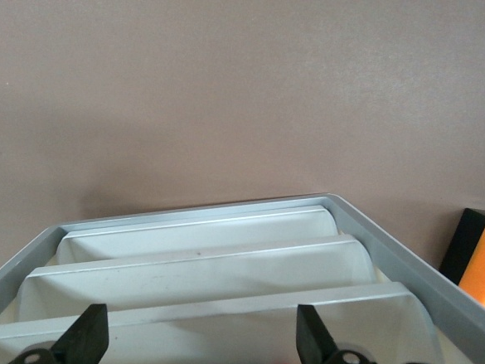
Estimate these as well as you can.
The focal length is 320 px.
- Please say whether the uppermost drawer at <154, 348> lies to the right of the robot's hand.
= No.
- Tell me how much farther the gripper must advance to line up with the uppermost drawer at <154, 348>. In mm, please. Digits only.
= 20
